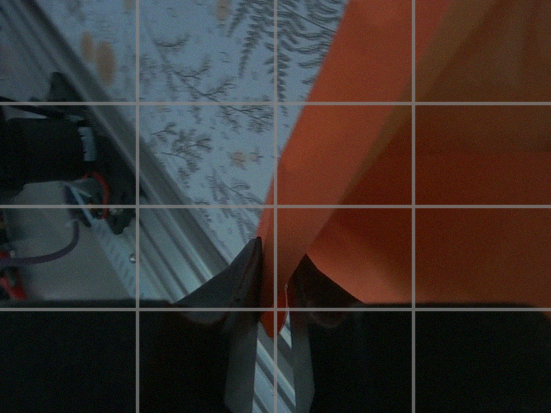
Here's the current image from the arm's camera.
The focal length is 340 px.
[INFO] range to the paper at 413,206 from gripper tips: 6 centimeters
